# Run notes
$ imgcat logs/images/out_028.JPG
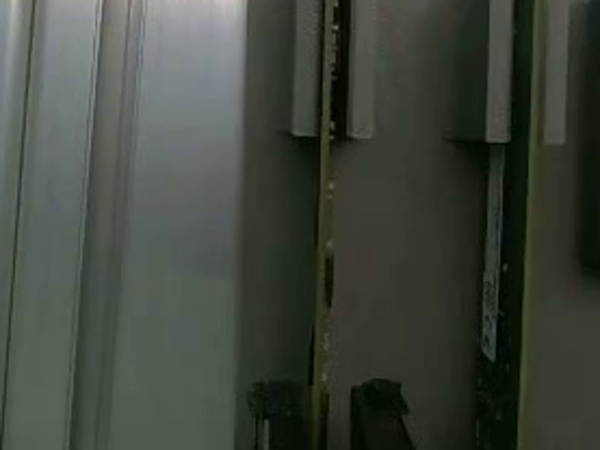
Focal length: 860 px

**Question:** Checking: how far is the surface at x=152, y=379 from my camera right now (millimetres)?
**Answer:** 191 mm

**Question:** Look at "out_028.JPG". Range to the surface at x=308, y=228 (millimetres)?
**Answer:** 184 mm

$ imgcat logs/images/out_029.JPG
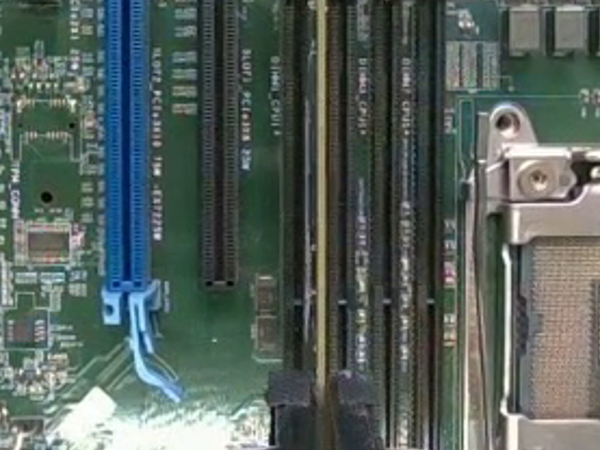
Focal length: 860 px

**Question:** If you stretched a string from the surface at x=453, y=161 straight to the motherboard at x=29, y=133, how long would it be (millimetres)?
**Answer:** 99 mm

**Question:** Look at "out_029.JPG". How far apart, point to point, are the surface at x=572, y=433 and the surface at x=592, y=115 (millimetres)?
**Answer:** 74 mm

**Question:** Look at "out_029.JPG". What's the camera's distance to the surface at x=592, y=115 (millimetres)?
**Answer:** 202 mm

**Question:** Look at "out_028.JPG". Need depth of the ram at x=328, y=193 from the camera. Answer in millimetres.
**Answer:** 171 mm

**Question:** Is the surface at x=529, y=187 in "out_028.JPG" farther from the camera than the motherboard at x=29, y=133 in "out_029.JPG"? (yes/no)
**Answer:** No

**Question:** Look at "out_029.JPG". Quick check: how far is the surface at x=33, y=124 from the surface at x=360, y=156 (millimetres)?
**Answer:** 76 mm

